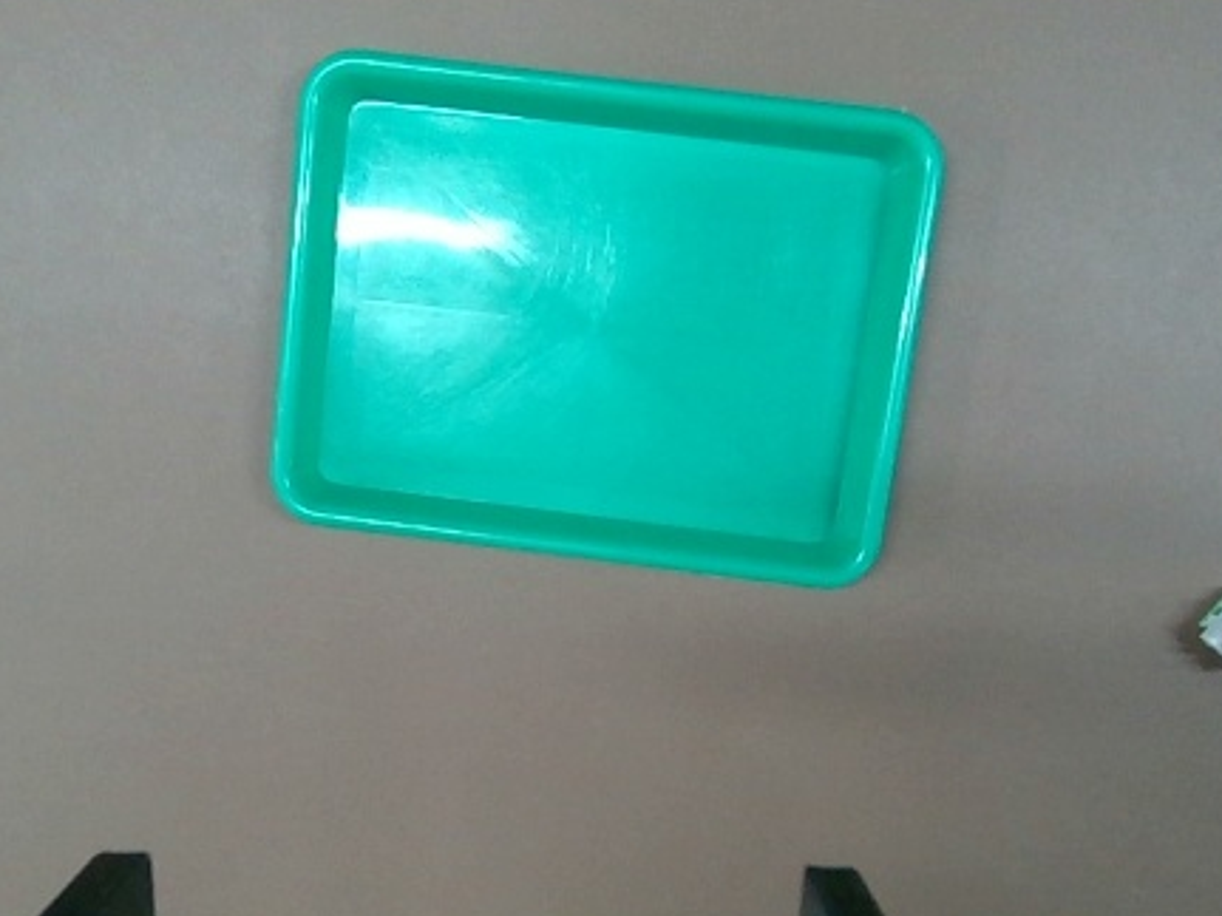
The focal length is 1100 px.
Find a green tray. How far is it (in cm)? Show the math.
Pixel: (605, 316)
Endpoints: (291, 285), (911, 353)
Apparent span = sqrt((911 - 291)^2 + (353 - 285)^2) = 624 px
Actual span: about 33.5 cm
Depth = focal length * actual span / apparent span = 1100 * 33.5 / 624 = 59.1 cm
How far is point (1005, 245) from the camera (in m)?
0.594
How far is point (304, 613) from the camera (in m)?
0.645
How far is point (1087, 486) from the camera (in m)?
0.614
